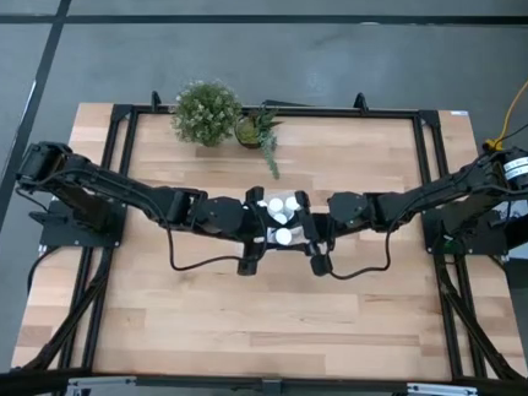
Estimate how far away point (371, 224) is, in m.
0.778
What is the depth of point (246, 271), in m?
0.756
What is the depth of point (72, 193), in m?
0.803
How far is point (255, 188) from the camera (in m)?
0.820
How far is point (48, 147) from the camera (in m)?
0.705
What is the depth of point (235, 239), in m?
0.782
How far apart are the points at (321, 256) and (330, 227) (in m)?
0.064
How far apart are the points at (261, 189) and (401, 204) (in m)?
0.283
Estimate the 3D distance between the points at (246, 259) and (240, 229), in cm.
6.1
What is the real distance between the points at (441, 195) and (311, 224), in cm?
25.0
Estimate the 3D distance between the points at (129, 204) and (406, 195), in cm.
53.3
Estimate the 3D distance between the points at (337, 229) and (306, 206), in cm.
9.0
